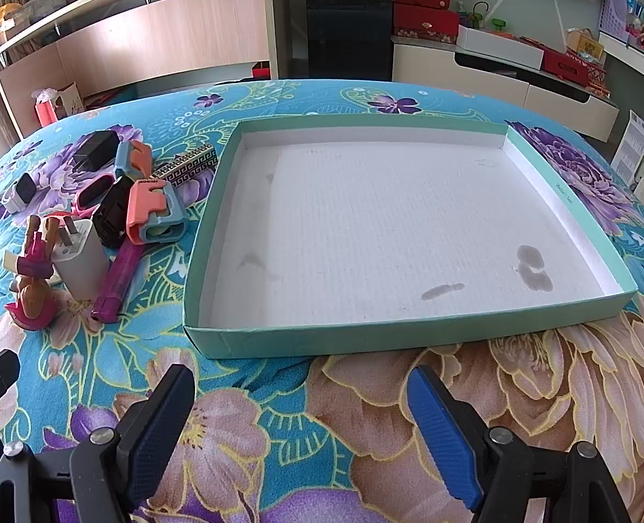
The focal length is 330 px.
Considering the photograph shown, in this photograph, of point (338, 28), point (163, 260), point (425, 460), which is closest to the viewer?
point (425, 460)

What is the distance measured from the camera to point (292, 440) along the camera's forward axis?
135 mm

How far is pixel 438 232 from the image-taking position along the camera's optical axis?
0.225 m

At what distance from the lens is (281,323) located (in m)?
0.179

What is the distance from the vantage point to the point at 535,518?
0.322 ft

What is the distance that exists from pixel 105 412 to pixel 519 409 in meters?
0.220

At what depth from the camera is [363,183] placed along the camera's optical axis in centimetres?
26.5

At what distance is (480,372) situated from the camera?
0.156 metres

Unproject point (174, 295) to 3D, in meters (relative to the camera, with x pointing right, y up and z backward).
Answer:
(-0.092, -0.021, -0.191)

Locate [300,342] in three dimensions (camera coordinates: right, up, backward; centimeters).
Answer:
(-1.0, -3.8, -15.3)

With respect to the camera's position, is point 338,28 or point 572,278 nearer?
point 572,278

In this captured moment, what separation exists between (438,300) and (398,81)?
1303 millimetres

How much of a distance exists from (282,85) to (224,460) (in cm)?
45.4

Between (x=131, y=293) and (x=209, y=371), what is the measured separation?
8.4 centimetres

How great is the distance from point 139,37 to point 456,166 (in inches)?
62.54

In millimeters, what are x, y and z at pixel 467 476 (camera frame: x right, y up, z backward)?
(36, -51, -62)

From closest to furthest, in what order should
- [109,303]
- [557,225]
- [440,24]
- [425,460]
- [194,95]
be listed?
[425,460]
[109,303]
[557,225]
[194,95]
[440,24]

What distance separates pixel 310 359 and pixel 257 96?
365 mm

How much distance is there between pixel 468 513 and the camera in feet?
0.352

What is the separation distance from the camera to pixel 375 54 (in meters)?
1.108

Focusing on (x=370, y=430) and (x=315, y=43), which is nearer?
(x=370, y=430)

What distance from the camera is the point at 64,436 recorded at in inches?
4.81

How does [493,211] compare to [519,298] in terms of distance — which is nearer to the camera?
[519,298]
